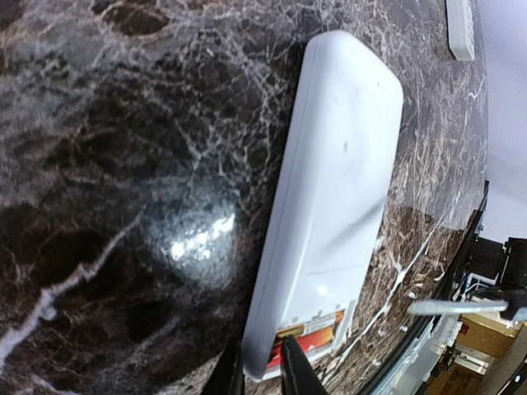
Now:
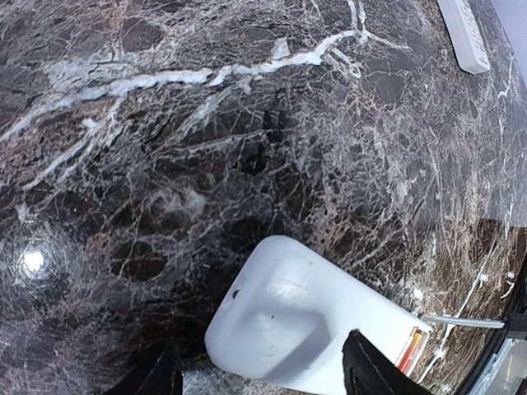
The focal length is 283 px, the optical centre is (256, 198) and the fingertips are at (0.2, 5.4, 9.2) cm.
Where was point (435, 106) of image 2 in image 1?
[426, 57]
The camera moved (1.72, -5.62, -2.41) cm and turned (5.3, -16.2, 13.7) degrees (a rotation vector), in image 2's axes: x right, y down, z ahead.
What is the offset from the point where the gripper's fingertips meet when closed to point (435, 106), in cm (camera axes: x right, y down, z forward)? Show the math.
Match in image 1: (426, 57)
Lens distortion: too large to triangulate
Depth ≈ 15.6 cm
Right of the camera ≈ 11.9 cm
Down from the camera ≈ -6.1 cm
Offset = (right, down, depth) - fingertips = (11.9, -6.1, 15.6) - (0.2, 5.4, 9.2) = (11.7, -11.5, 6.4) cm
Between the fingers? no
